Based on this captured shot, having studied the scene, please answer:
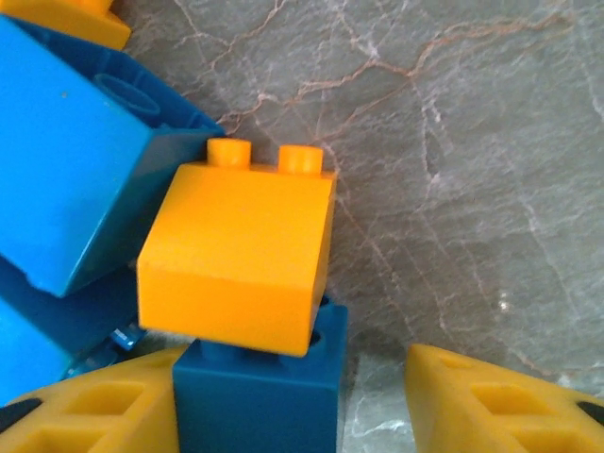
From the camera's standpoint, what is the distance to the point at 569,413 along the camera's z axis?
6.0 cm

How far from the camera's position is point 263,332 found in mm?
63

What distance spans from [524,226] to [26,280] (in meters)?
0.108

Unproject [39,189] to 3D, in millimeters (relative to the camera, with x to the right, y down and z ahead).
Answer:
(-47, -6, 64)

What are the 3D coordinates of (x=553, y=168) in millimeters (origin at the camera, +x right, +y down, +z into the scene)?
(53, -12, 78)

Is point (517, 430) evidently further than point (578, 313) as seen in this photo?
No

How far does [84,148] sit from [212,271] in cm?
3.0

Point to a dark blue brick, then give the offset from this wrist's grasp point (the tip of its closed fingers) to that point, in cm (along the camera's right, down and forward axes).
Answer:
(260, 396), offset (-0.9, -0.3, -2.6)

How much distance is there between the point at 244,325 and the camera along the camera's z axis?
0.064 m

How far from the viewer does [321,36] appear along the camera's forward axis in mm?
80

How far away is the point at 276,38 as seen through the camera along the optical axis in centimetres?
8.1

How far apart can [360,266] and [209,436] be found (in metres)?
0.049

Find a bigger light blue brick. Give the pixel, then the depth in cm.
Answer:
(66, 160), 6.2 cm

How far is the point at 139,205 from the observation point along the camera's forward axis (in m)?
0.071

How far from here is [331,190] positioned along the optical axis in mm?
72

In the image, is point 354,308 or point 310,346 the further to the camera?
point 354,308

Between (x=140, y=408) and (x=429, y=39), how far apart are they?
89 mm

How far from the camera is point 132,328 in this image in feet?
0.308

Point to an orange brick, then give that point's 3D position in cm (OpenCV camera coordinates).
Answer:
(241,250), at (-1.1, 0.5, 6.4)
